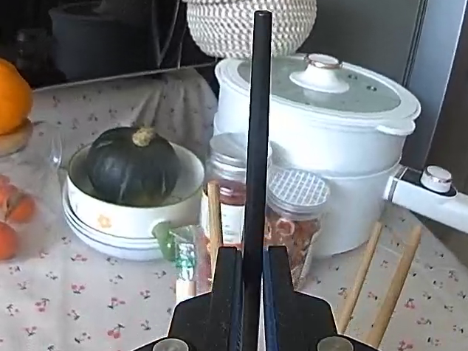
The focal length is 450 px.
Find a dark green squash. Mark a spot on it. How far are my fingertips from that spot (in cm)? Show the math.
Where the fingertips would meet: pixel (253, 262), depth ≈ 13.1 cm
Dark green squash: pixel (133, 167), depth ≈ 44.3 cm
Ahead = object depth - fingertip depth = 44.3 - 13.1 = 31.2 cm
Right of the fingertips ≈ -12.0 cm
Down from the fingertips ≈ -1.1 cm
Distance = √(ahead² + right² + down²) = √(31.2² + (-12.0)² + (-1.1)²) = 33.4 cm
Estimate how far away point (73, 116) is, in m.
0.61
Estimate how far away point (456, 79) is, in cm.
67.9
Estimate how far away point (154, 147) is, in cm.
46.9
